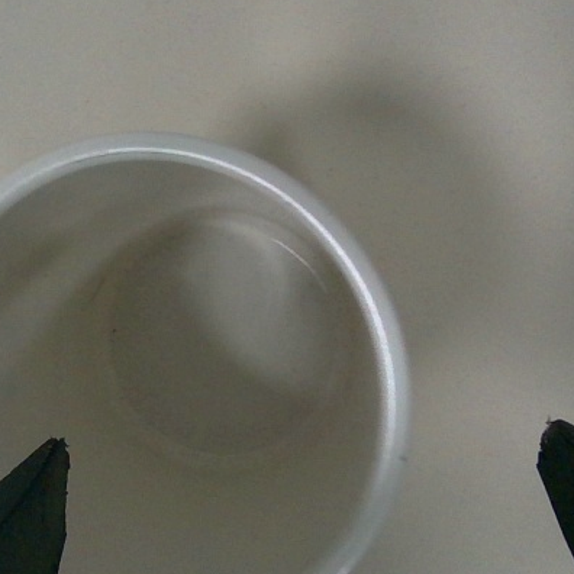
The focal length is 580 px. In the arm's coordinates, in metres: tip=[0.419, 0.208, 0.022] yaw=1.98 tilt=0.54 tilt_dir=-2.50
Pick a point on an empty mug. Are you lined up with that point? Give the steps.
Empty mug: at (161, 394)
Spot straight below the gripper: (291, 383)
Offset right in the picture ≈ -0.043 m
Offset up in the picture ≈ -0.005 m
Picture right, in the arm's axes = (cos(yaw), sin(yaw)) = (cos(1.98), sin(1.98)) = (-0.398, 0.917)
Picture up, in the arm's axes = (-sin(yaw), cos(yaw)) = (-0.917, -0.398)
Move = offset right × picture right + offset up × picture up = -0.043 × (-0.398, 0.917) + (-0.005) × (-0.917, -0.398) = (0.022, -0.037) m
New position = tip + move = (0.419, 0.208) + (0.022, -0.037) = (0.441, 0.171) m
Length of the move = √(0.022² + (-0.037)²) = 0.043 m
Lined up (within 0.02 m)? 0.043 ≥ 0.02, so no
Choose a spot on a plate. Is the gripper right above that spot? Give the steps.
Plate: at (493, 176)
Spot straight below the gripper: (291, 383)
Offset right in the picture ≈ 0.060 m
Offset up in the picture ≈ 0.065 m
Picture right, in the arm's axes = (cos(yaw), sin(yaw)) = (cos(1.98), sin(1.98)) = (-0.398, 0.917)
Picture up, in the arm's axes = (-sin(yaw), cos(yaw)) = (-0.917, -0.398)
Move = offset right × picture right + offset up × picture up = 0.060 × (-0.398, 0.917) + 0.065 × (-0.917, -0.398) = (-0.083, 0.029) m
New position = tip + move = (0.419, 0.208) + (-0.083, 0.029) = (0.336, 0.237) m
Length of the move = √((-0.083)² + 0.029²) = 0.088 m
Lined up (within 0.02 m)? 0.088 ≥ 0.02, so no
